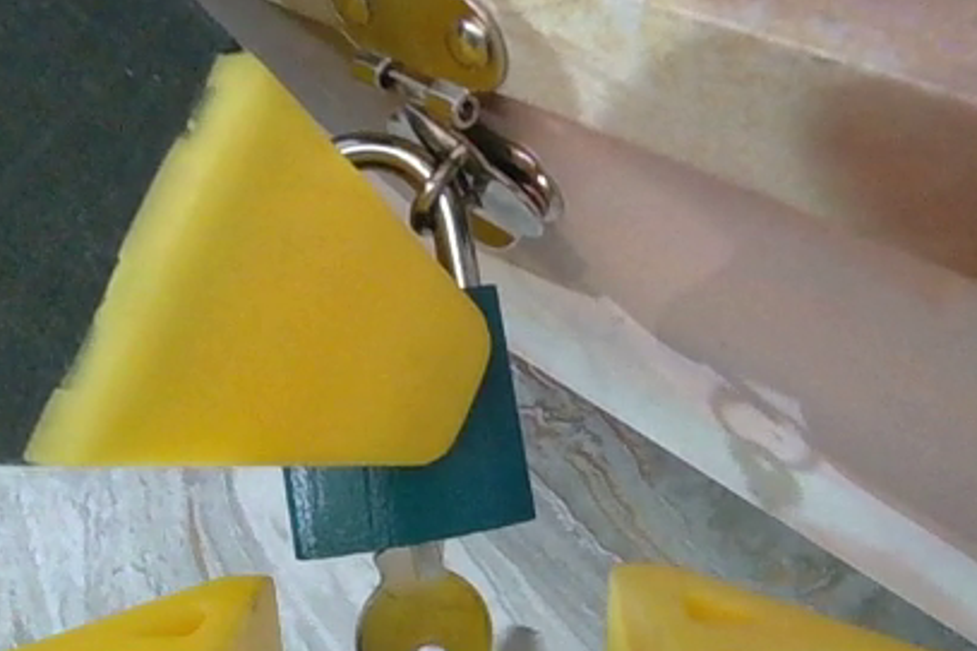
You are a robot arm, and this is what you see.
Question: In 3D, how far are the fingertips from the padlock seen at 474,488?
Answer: 18 mm

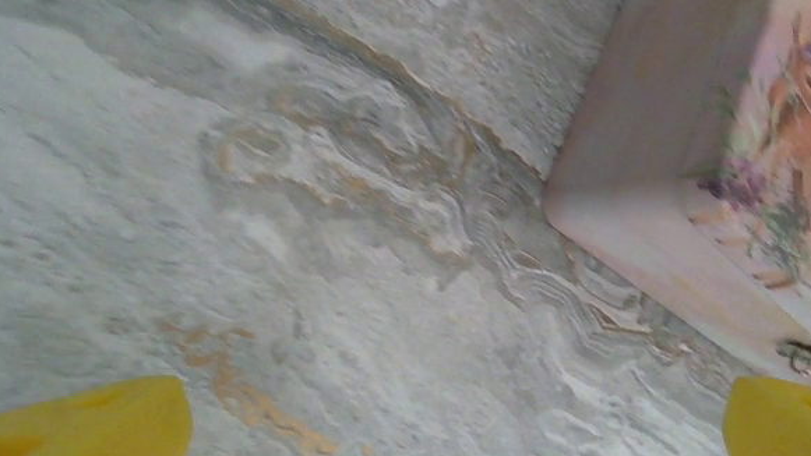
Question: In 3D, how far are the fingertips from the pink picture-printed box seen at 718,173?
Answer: 115 mm

